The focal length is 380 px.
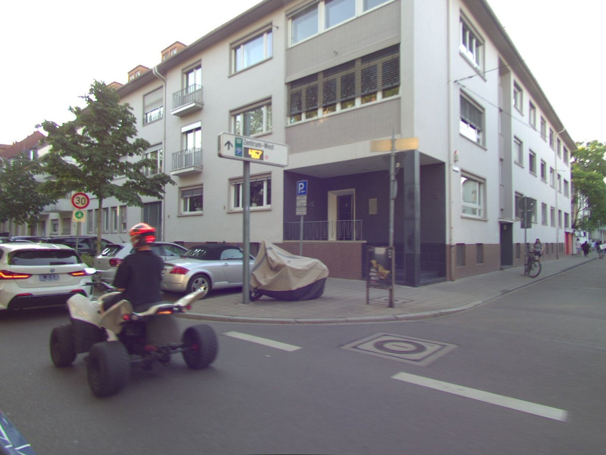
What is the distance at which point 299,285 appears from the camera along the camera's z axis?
8.61 m

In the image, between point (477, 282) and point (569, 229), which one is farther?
point (569, 229)

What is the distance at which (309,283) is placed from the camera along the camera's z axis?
343 inches

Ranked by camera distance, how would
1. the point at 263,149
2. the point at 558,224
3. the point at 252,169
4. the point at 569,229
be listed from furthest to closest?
1. the point at 569,229
2. the point at 558,224
3. the point at 252,169
4. the point at 263,149

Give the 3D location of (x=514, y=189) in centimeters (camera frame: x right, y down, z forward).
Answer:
(1135, -199, 2070)

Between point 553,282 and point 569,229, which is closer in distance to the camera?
point 553,282

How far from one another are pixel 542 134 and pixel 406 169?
823 inches

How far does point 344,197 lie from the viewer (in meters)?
16.4

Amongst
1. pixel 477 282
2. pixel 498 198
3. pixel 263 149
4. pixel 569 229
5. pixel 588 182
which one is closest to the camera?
pixel 263 149

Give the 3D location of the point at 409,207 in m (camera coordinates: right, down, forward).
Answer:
(3.92, -0.73, 14.07)

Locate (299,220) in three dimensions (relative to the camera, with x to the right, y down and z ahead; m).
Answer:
(-0.16, -0.27, 15.51)

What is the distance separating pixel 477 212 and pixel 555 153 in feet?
67.3

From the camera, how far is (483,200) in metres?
17.0

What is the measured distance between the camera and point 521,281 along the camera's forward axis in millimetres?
14089

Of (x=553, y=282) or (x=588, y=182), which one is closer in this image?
(x=553, y=282)

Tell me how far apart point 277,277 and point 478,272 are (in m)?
10.6

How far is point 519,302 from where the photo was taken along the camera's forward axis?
9286mm

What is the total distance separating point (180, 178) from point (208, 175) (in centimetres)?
248

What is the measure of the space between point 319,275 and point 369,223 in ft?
21.8

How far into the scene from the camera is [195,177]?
18641mm

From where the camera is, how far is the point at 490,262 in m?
17.1

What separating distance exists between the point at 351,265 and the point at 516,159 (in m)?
14.8

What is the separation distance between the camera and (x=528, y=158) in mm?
23718
